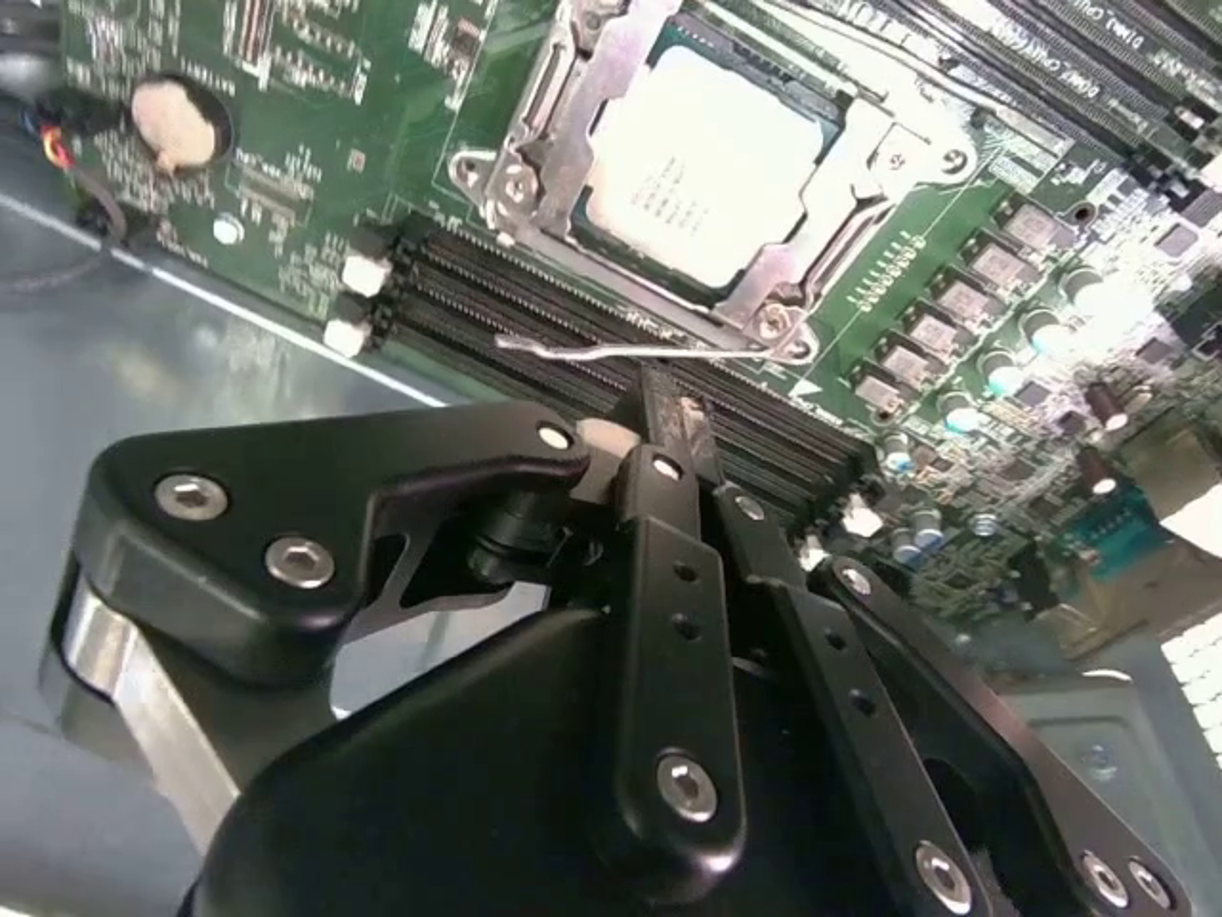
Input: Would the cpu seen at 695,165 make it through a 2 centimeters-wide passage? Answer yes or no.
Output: no
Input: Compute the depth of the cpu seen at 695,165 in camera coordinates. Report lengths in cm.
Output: 16.5 centimeters
